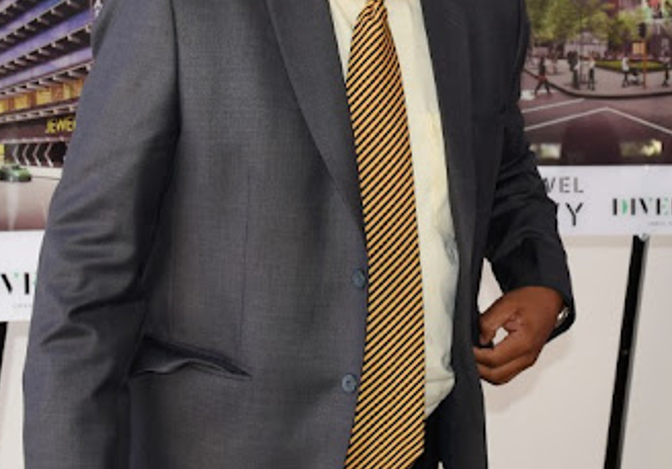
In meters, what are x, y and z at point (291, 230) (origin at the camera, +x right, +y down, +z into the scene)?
(-0.05, -0.01, 1.18)

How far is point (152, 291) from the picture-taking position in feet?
4.06

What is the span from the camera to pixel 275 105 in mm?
1173

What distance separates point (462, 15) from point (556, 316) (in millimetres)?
430

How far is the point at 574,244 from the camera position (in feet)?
9.21

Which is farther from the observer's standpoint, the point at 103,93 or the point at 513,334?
the point at 513,334

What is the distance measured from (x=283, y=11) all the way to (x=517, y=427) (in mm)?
1868

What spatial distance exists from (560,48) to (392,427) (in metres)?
1.08

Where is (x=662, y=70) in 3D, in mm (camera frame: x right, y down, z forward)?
(648, -326, 2070)

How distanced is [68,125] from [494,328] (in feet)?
2.83

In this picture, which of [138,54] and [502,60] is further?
[502,60]

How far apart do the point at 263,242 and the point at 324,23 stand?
251mm

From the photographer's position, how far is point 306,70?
118cm

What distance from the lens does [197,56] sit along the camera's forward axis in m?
1.16

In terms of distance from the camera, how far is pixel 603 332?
286 centimetres

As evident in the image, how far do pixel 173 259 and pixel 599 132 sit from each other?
1.11m

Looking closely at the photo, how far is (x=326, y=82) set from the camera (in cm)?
118

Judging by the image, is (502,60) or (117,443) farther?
(502,60)

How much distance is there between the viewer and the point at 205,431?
4.02 feet

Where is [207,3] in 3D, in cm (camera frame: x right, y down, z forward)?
(-13, -25, 117)

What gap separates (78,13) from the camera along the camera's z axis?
73.0 inches
